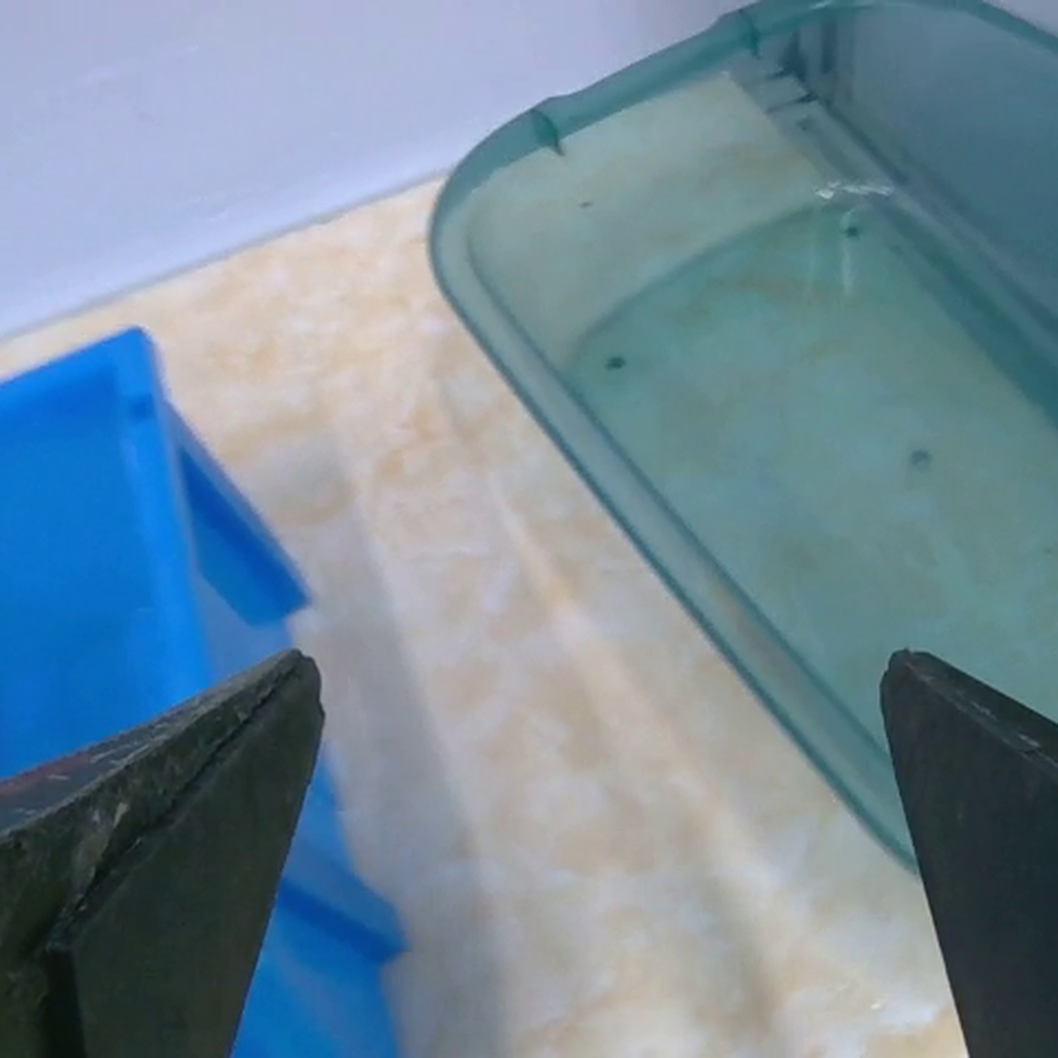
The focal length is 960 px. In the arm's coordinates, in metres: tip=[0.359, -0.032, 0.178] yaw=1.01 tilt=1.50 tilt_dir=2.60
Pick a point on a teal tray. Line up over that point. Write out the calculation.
Teal tray: pixel (1023, 391)
Where the gripper would land: (703, 930)
Offset right in the picture ≈ 0.135 m
Offset up in the picture ≈ 0.192 m
Picture right, in the arm's axes = (cos(yaw), sin(yaw)) = (cos(1.01), sin(1.01)) = (0.532, 0.847)
Picture up, in the arm's axes = (-sin(yaw), cos(yaw)) = (-0.847, 0.532)
Move = offset right × picture right + offset up × picture up = 0.135 × (0.532, 0.847) + 0.192 × (-0.847, 0.532) = (-0.091, 0.216) m
Goal = tip + move = (0.359, -0.032) + (-0.091, 0.216) = (0.268, 0.184) m
Length of the move = √((-0.091)² + 0.216²) = 0.234 m
Lined up before the move (within 0.02 m)? 0.234 ≥ 0.02, so no
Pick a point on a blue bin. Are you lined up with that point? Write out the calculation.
Blue bin: pixel (3, 574)
Where the gripper would land: (703, 930)
Offset right in the picture ≈ -0.232 m
Offset up in the picture ≈ 0.110 m
Picture right, in the arm's axes = (cos(yaw), sin(yaw)) = (cos(1.01), sin(1.01)) = (0.532, 0.847)
Picture up, in the arm's axes = (-sin(yaw), cos(yaw)) = (-0.847, 0.532)
Move = offset right × picture right + offset up × picture up = -0.232 × (0.532, 0.847) + 0.110 × (-0.847, 0.532) = (-0.217, -0.138) m
Goal = tip + move = (0.359, -0.032) + (-0.217, -0.138) = (0.142, -0.170) m
Length of the move = √((-0.217)² + (-0.138)²) = 0.257 m
Lined up (within 0.02 m)? 0.257 ≥ 0.02, so no
